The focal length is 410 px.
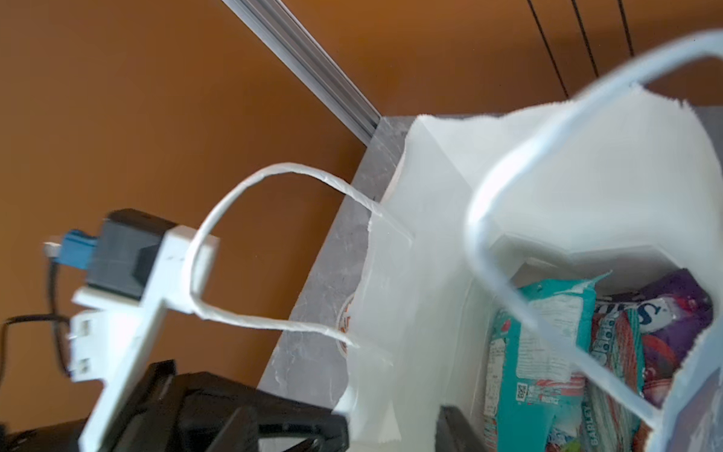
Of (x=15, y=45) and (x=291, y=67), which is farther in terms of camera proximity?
(x=291, y=67)

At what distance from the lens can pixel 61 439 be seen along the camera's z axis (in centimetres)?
17.9

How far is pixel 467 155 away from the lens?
258 millimetres

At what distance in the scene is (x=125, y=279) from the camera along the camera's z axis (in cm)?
16.8

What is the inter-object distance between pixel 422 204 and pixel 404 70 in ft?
1.21

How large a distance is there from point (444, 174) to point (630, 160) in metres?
0.10

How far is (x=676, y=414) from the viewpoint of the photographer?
0.14m

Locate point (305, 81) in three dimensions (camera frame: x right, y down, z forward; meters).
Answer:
(-0.092, -0.221, 0.642)

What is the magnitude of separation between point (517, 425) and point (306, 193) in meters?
0.45

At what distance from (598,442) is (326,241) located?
457 millimetres

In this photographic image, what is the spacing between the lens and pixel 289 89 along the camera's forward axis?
624 mm

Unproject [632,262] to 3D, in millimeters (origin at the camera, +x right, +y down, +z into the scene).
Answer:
(209, 25, 325)

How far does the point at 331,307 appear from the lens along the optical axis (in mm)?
611

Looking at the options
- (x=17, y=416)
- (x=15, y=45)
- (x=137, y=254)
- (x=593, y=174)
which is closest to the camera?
(x=137, y=254)

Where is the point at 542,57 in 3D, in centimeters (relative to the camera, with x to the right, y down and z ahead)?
(20.0, -17.7, 44.7)

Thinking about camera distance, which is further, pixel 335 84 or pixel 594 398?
pixel 335 84

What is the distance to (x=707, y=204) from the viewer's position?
0.19 meters

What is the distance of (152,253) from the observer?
0.554ft

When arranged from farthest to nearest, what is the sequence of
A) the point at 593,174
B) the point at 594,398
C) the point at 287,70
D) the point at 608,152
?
1. the point at 287,70
2. the point at 594,398
3. the point at 593,174
4. the point at 608,152

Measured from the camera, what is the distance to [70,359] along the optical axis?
175 millimetres

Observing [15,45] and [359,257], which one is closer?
[15,45]

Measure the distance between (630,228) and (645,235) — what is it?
1.1cm

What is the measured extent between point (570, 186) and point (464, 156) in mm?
74
